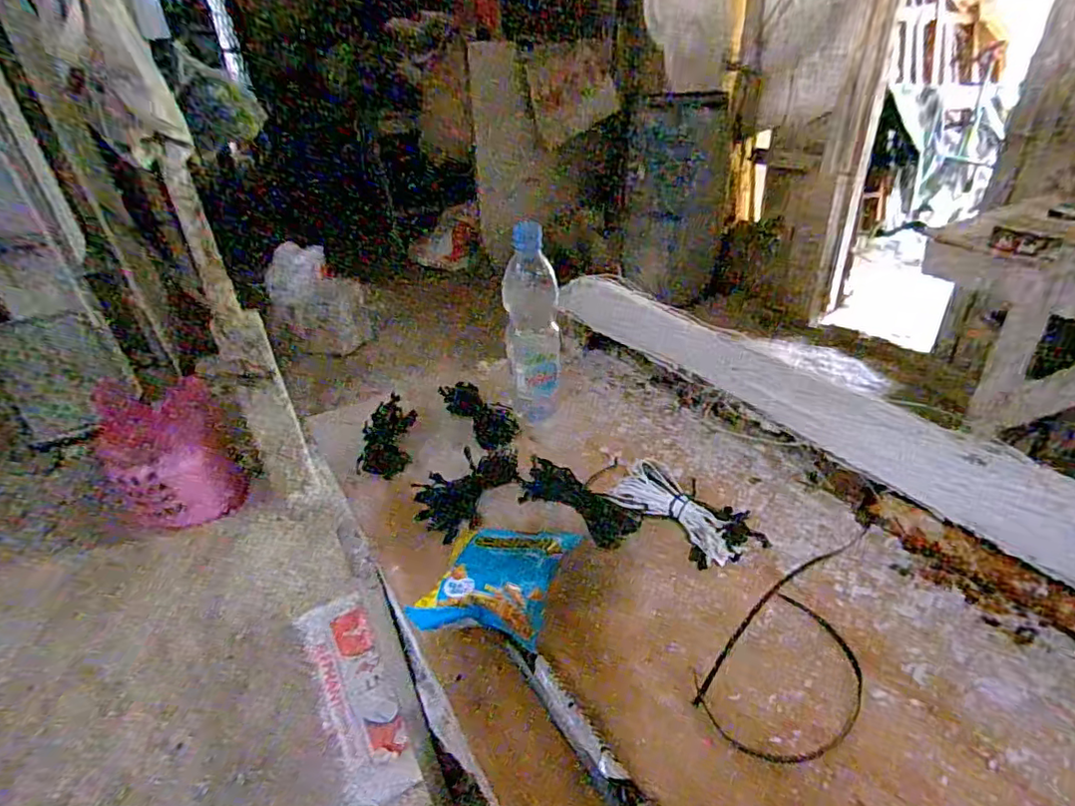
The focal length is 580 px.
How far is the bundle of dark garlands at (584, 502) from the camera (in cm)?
61.7
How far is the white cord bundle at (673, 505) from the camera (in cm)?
57.2
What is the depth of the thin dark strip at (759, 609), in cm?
49.1
